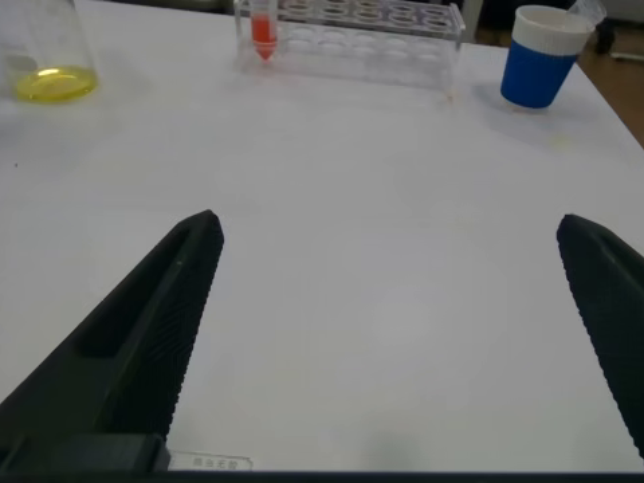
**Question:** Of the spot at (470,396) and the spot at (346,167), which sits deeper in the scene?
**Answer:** spot at (346,167)

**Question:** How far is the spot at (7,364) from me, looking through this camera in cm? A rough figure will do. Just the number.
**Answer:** 24

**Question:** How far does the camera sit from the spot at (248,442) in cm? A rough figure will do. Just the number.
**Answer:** 21

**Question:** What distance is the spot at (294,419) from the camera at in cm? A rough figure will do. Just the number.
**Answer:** 22

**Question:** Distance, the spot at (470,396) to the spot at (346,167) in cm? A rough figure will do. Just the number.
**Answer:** 22

